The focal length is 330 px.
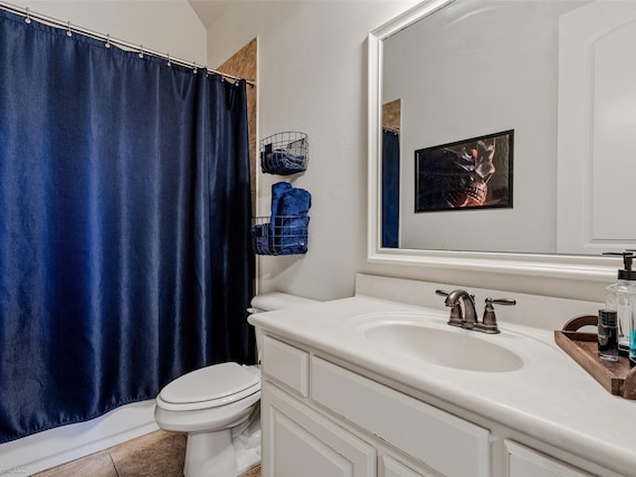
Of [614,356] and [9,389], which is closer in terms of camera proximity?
[614,356]

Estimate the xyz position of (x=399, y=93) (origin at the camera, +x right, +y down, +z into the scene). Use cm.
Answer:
(31, -55, 126)

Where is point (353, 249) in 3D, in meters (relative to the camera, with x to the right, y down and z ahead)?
(0.15, 0.05, 1.42)

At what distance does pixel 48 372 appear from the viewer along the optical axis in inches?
54.2

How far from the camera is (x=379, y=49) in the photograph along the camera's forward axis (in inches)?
51.1

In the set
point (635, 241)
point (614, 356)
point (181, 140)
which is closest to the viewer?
point (614, 356)

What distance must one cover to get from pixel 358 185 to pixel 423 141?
1.01 feet

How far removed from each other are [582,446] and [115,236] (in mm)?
1718

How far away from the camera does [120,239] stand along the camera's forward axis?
153 centimetres

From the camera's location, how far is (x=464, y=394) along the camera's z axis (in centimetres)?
55

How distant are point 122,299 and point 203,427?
2.36ft

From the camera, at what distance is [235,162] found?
6.28 feet

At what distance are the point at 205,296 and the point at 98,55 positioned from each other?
1.25 meters

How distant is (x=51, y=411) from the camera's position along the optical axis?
1386 mm

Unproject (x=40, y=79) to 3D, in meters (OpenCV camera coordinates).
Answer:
(-1.17, -0.67, 1.36)

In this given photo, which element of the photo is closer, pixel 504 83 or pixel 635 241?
pixel 635 241

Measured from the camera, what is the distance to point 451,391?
0.56m

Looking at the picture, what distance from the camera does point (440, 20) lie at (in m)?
1.15

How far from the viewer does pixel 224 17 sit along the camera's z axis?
2212 mm

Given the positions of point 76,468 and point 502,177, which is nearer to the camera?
point 502,177

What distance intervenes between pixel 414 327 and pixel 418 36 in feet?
3.35

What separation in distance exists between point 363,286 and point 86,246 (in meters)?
1.23

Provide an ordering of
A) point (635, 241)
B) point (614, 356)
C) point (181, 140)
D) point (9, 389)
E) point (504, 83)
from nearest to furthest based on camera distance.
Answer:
point (614, 356) → point (635, 241) → point (504, 83) → point (9, 389) → point (181, 140)
